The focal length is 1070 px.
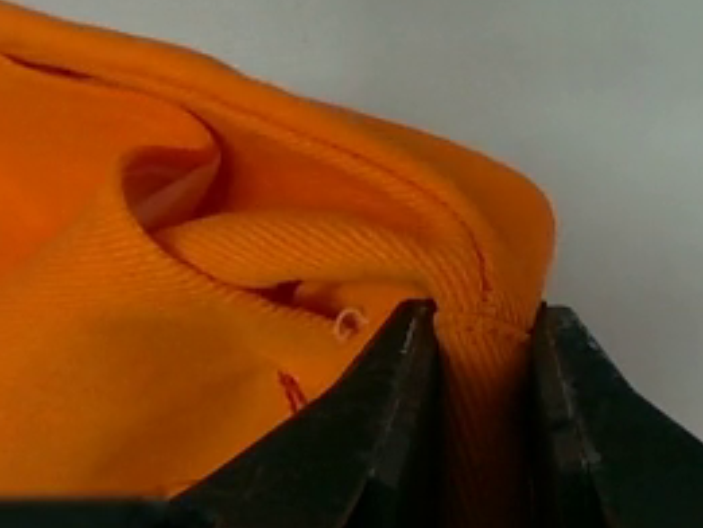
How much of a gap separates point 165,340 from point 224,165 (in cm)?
3.5

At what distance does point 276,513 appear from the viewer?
79 mm

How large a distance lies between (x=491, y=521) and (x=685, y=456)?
0.037 m

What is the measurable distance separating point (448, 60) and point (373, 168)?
239 millimetres

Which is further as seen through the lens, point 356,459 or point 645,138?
point 645,138

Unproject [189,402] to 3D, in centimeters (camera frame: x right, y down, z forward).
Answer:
(-3.1, 2.7, 21.8)

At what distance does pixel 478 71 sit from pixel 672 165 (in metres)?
0.084

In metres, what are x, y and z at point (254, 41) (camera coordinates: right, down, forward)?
(-0.036, -0.084, 0.402)

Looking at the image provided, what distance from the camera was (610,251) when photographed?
1.315 ft

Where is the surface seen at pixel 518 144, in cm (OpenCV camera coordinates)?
(6.4, -4.6, 40.2)

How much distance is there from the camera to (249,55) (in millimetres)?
402

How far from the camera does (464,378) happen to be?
12.4cm

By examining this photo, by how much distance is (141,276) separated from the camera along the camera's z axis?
0.661 feet

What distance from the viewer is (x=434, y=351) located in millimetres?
126

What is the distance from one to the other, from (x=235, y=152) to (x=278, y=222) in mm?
20

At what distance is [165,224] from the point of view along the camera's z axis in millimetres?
204

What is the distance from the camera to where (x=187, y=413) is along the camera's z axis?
0.220m

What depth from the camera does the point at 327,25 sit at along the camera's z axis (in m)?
0.402

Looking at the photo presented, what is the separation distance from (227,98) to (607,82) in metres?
0.246
